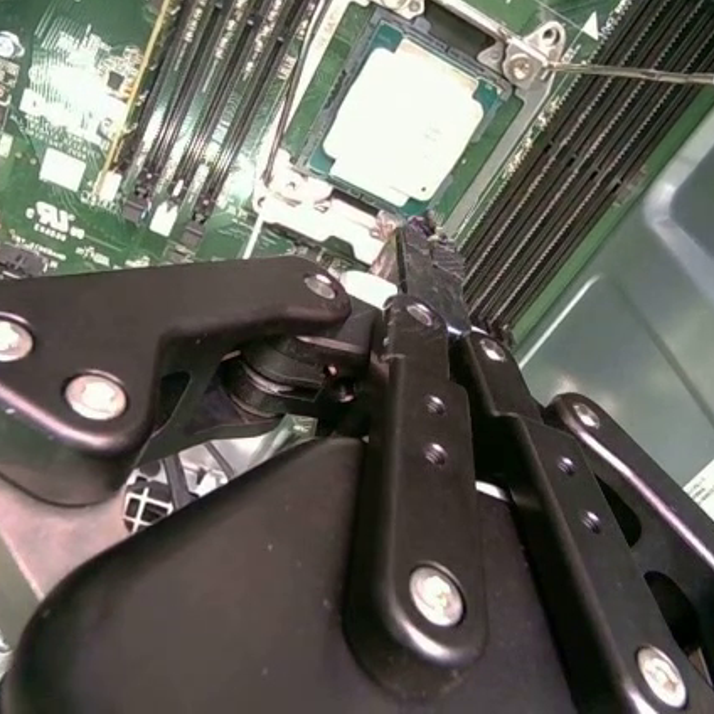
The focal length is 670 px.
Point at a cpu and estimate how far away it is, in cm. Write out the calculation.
Location: (403, 127)
Edge pixels: (373, 194), (442, 57)
Apparent size = √((442 − 373)² + (194 − 57)²) = 153 px
Actual size ≈ 4.9 cm
Depth = focal length × actual size / apparent size = 670 × 4.9 / 153 = 21.5 cm
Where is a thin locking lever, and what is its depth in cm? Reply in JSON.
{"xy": [655, 74], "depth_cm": 16.5}
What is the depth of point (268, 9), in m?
0.201
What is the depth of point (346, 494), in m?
0.079
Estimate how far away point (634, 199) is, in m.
0.242
